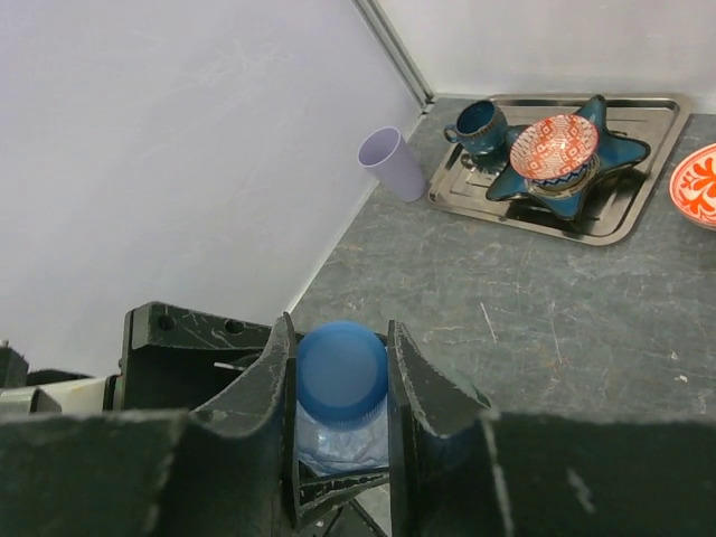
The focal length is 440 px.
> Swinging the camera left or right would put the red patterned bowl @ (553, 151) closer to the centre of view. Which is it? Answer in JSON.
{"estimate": "right"}
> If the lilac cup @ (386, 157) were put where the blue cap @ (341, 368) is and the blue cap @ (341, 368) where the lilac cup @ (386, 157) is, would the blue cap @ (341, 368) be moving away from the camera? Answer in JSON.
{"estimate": "yes"}
